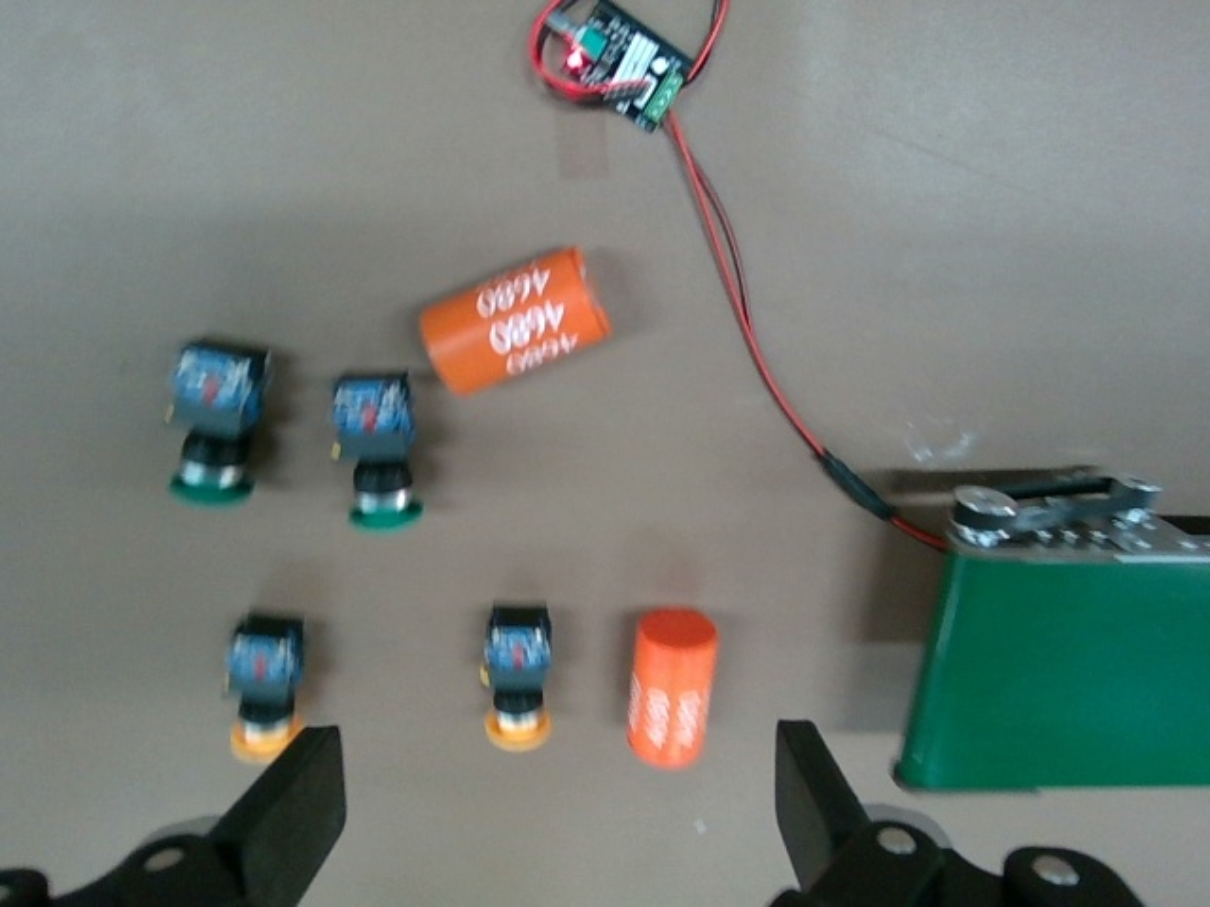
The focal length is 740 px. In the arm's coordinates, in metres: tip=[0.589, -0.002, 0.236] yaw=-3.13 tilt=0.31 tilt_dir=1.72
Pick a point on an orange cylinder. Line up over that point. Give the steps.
Orange cylinder: pixel (535, 312)
Spot straight below the gripper: (569, 404)
Error right in the image ≈ -0.012 m
Error up in the image ≈ 0.057 m
Image right, in the arm's axes = (cos(yaw), sin(yaw)) = (cos(-3.13), sin(-3.13)) = (-1.000, -0.012)
Image up, in the arm's axes = (-sin(yaw), cos(yaw)) = (0.012, -1.000)
Move = error right × image right + error up × image up = -0.012 × (-1.000, -0.012) + 0.057 × (0.012, -1.000) = (0.013, -0.057) m
Goal = tip + move = (0.589, -0.002) + (0.013, -0.057) = (0.602, -0.059) m
Length of the move = √(0.013² + (-0.057)²) = 0.058 m
Lined up to begin with (within 0.02 m)? 0.058 ≥ 0.02, so no
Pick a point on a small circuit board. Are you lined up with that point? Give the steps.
Small circuit board: pixel (624, 55)
Spot straight below the gripper: (569, 404)
Error right in the image ≈ 0.031 m
Error up in the image ≈ 0.163 m
Image right, in the arm's axes = (cos(yaw), sin(yaw)) = (cos(-3.13), sin(-3.13)) = (-1.000, -0.012)
Image up, in the arm's axes = (-sin(yaw), cos(yaw)) = (0.012, -1.000)
Move = error right × image right + error up × image up = 0.031 × (-1.000, -0.012) + 0.163 × (0.012, -1.000) = (-0.029, -0.163) m
Goal = tip + move = (0.589, -0.002) + (-0.029, -0.163) = (0.560, -0.165) m
Length of the move = √((-0.029)² + (-0.163)²) = 0.166 m
Lined up (within 0.02 m)? 0.166 ≥ 0.02, so no
